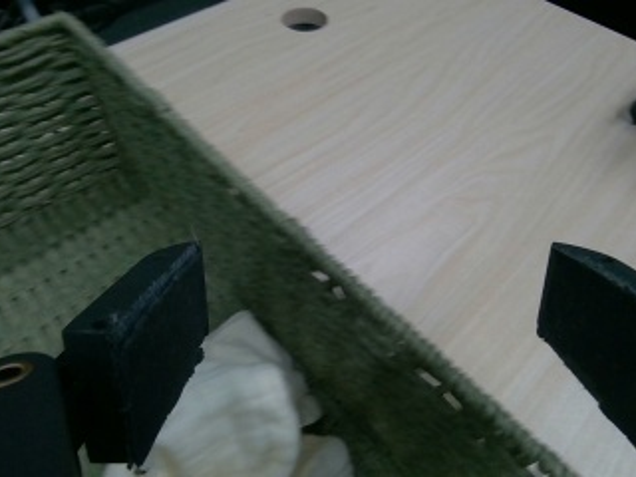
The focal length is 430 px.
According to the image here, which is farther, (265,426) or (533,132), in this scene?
(533,132)

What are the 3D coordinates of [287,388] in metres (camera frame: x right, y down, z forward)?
(-0.011, 0.056, 0.162)

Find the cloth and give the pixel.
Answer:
[233, 418]

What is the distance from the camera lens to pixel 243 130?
0.358 metres

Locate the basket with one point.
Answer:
(24, 167)

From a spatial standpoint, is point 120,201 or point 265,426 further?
point 120,201

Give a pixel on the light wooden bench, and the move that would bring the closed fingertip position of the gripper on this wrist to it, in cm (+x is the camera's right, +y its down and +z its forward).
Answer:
(452, 167), offset (9.2, -6.3, 22.7)

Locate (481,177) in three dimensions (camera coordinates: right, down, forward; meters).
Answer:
(0.129, -0.048, 0.334)

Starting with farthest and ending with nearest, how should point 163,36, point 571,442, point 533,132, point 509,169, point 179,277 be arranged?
point 163,36 > point 533,132 > point 509,169 > point 571,442 > point 179,277

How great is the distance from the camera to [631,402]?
0.070m

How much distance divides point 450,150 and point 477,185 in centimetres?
4.1

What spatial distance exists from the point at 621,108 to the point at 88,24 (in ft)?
6.039

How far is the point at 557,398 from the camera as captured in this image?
240 millimetres

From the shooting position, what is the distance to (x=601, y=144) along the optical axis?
0.360 meters

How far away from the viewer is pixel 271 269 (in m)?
0.192

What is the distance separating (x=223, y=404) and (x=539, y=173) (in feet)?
0.983

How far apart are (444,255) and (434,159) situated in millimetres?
91

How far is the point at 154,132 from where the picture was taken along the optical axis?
21.4 centimetres

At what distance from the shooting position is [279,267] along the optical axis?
0.598 ft

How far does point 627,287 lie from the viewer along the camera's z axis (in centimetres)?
7.0
